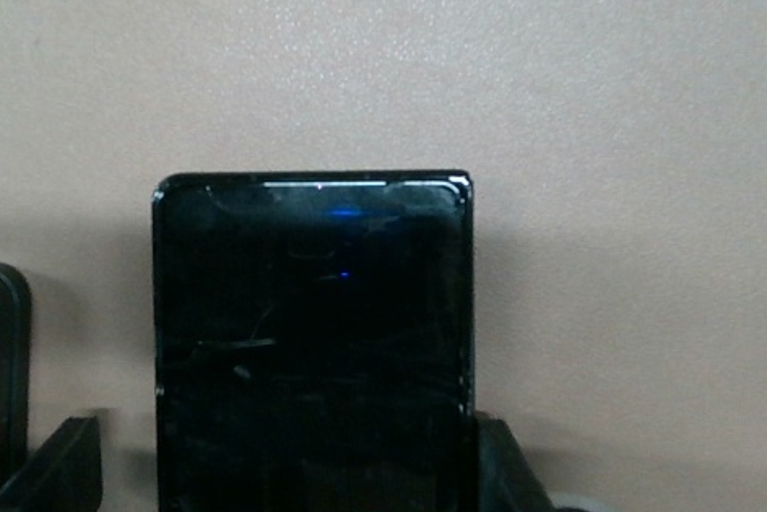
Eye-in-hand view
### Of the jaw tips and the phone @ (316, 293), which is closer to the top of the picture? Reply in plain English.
The phone @ (316, 293) is nearer the top of the picture than the jaw tips.

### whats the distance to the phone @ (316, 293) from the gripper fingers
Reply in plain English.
The fingertips are 54 mm from the phone @ (316, 293).

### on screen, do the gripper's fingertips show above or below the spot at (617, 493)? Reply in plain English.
The gripper's fingertips appear above the spot at (617, 493) in the image.

